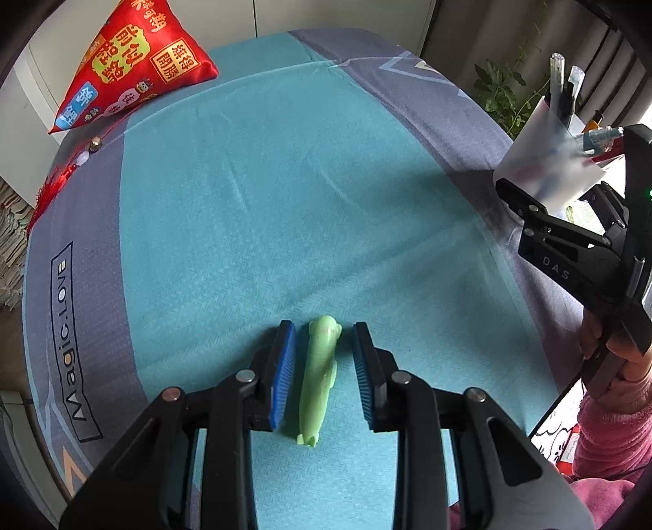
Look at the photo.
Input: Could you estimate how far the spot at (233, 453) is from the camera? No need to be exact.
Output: I'd estimate 5cm.
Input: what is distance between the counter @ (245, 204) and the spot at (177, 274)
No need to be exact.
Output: It comes to 6cm.
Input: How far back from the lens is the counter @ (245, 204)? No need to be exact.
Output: 15cm or so.
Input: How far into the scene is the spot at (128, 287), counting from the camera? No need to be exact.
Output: About 12cm from the camera.
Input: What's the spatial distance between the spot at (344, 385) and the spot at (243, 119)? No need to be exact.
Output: 21cm
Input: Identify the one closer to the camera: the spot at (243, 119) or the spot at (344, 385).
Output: The spot at (344, 385) is closer.
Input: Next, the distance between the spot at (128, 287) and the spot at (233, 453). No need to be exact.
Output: Around 14cm, point to point.
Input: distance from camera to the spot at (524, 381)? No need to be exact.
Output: Somewhere near 12cm.
